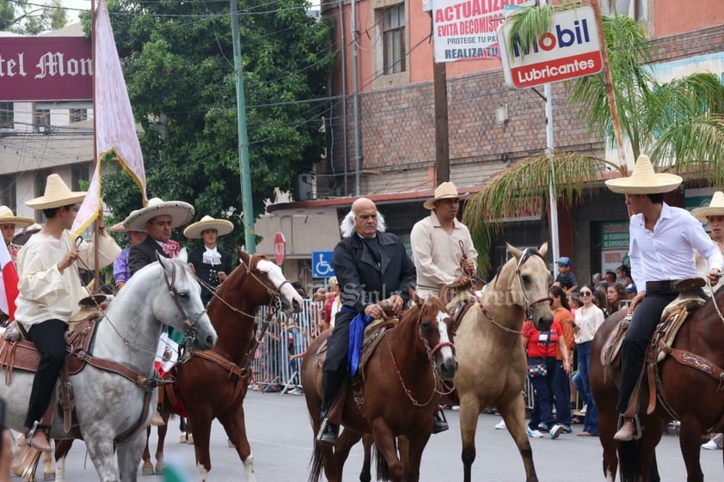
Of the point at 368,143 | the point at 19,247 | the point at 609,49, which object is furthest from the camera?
the point at 368,143

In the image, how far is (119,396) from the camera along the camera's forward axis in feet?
25.5

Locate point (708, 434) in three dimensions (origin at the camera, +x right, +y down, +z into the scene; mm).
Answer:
(2753, 1539, 8680)

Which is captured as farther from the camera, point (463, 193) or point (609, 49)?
point (463, 193)

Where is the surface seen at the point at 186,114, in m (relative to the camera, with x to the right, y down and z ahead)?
(-4.91, -3.53, 30.48)

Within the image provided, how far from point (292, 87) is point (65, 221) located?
21698mm

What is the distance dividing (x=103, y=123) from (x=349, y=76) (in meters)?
20.7

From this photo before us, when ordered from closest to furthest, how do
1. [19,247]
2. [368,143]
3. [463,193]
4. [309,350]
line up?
[309,350]
[19,247]
[463,193]
[368,143]

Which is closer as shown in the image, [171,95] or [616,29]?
[616,29]

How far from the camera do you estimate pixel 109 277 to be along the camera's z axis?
31.2 metres

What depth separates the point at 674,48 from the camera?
21.6m

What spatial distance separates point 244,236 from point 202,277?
62.2 feet

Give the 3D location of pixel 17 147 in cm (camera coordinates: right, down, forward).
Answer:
(-1407, -383, 4459)

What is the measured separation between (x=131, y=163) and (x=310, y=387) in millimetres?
2801

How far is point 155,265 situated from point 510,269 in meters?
3.79

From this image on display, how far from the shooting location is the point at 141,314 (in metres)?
7.94

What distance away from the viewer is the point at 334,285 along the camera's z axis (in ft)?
65.9

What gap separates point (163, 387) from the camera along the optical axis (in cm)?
999

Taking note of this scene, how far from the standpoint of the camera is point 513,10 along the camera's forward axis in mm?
16938

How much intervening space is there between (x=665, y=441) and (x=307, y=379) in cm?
612

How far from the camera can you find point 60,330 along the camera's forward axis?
814 cm

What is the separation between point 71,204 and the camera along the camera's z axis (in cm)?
848

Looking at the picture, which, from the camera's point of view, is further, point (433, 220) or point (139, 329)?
point (433, 220)
